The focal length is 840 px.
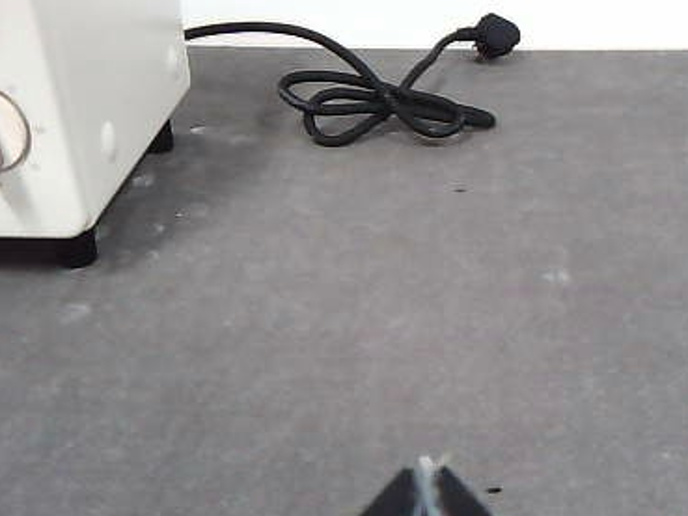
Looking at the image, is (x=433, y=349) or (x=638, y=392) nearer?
(x=638, y=392)

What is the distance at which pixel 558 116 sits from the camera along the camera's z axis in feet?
1.961

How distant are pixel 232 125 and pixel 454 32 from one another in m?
0.220

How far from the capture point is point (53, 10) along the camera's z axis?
0.362 m

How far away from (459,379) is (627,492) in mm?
85

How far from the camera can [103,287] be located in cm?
40.9

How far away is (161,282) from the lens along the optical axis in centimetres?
41.1

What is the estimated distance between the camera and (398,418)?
1.044ft

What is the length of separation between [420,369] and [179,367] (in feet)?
0.324

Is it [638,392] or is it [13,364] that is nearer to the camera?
[638,392]

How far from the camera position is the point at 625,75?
672 mm

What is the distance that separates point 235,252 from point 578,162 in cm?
22.8

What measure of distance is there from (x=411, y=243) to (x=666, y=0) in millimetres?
415

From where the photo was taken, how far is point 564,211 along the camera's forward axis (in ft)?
1.531

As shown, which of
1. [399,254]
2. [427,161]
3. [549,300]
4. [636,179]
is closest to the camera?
[549,300]

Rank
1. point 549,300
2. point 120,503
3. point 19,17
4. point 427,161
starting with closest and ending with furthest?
point 120,503 < point 19,17 < point 549,300 < point 427,161

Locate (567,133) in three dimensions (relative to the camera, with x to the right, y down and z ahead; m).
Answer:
(0.152, -0.085, 0.569)

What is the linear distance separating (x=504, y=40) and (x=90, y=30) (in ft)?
1.256

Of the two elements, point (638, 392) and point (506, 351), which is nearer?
point (638, 392)

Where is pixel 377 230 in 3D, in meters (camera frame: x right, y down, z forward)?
(0.018, -0.015, 0.453)

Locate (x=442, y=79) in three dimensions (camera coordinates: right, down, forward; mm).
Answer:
(78, -141, 673)

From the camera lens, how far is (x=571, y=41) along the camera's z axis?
73.3 cm

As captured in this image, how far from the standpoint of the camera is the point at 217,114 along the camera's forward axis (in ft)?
1.994
